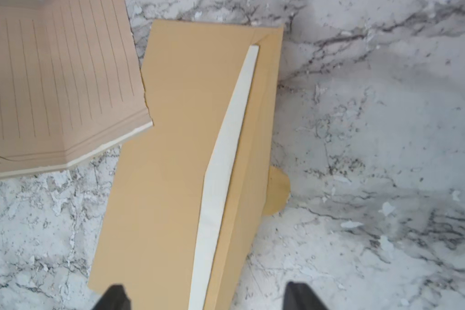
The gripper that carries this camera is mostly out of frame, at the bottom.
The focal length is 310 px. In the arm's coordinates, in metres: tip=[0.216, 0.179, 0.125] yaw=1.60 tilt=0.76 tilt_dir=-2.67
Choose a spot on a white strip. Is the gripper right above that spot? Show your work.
White strip: pixel (217, 179)
Going straight down, the gripper lands at: (268, 249)
Offset right in the picture ~ -0.036 m
Offset up in the picture ~ 0.044 m
Picture right, in the arm's axes = (cos(yaw), sin(yaw)) = (cos(1.60), sin(1.60)) = (-0.029, 1.000)
Picture up, in the arm's axes = (-sin(yaw), cos(yaw)) = (-1.000, -0.029)
Move = offset right * picture right + offset up * picture up = -0.036 * (-0.029, 1.000) + 0.044 * (-1.000, -0.029) = (-0.043, -0.037) m
Target = tip + move = (0.216, 0.179) + (-0.043, -0.037) = (0.173, 0.142) m
Distance to move = sqrt((-0.043)**2 + (-0.037)**2) = 0.057 m
Lined up (within 0.02 m)? 0.057 >= 0.02, so no
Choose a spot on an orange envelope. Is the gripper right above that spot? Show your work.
Orange envelope: pixel (195, 53)
Going straight down, the gripper lands at: (268, 249)
Offset right in the picture ~ -0.052 m
Offset up in the picture ~ 0.137 m
Picture right, in the arm's axes = (cos(yaw), sin(yaw)) = (cos(1.60), sin(1.60)) = (-0.029, 1.000)
Picture up, in the arm's axes = (-sin(yaw), cos(yaw)) = (-1.000, -0.029)
Move = offset right * picture right + offset up * picture up = -0.052 * (-0.029, 1.000) + 0.137 * (-1.000, -0.029) = (-0.135, -0.056) m
Target = tip + move = (0.216, 0.179) + (-0.135, -0.056) = (0.081, 0.123) m
Distance to move = sqrt((-0.135)**2 + (-0.056)**2) = 0.146 m
Lined up (within 0.02 m)? 0.146 >= 0.02, so no
